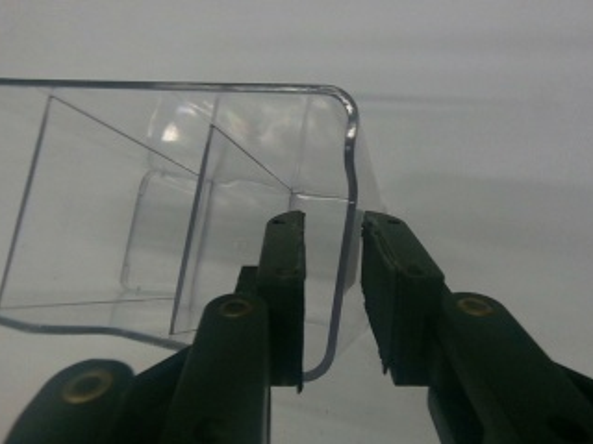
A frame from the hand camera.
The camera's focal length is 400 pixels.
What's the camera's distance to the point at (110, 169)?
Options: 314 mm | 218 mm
218 mm
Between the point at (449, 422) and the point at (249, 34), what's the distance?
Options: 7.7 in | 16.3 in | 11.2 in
7.7 in
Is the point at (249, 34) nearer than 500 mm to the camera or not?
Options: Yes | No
Yes
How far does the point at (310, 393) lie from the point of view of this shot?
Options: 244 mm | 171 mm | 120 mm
171 mm
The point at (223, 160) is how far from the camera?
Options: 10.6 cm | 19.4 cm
19.4 cm
